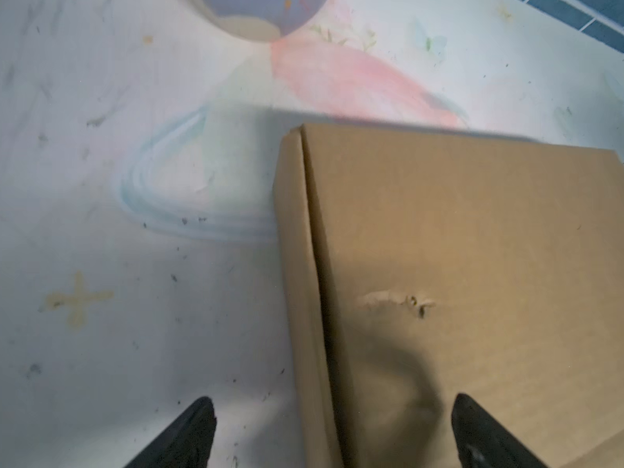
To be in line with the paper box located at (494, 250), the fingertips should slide 8.9cm to the right.
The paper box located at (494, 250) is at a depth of 14.0cm.
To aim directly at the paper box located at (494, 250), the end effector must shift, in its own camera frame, up.
